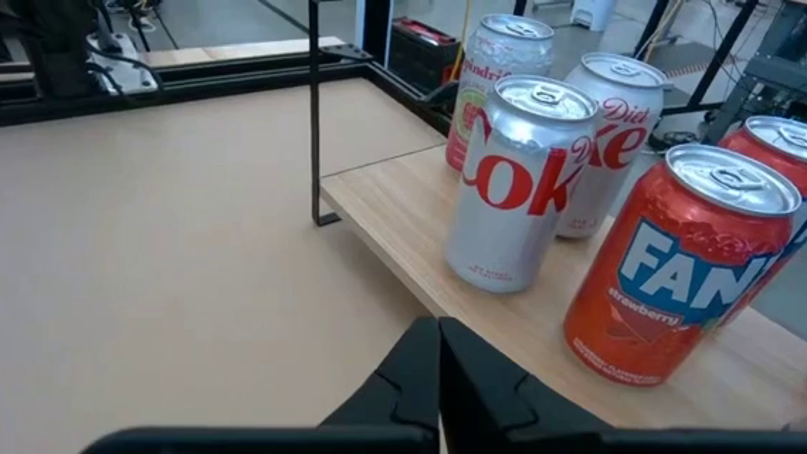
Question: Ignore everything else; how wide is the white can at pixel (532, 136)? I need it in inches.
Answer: approximately 2.4 inches

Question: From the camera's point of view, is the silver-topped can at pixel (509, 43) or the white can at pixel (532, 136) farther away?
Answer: the silver-topped can

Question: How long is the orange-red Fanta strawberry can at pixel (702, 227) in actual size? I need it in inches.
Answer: approximately 4.9 inches

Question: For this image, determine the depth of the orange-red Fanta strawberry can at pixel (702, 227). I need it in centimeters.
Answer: approximately 18.4 centimeters

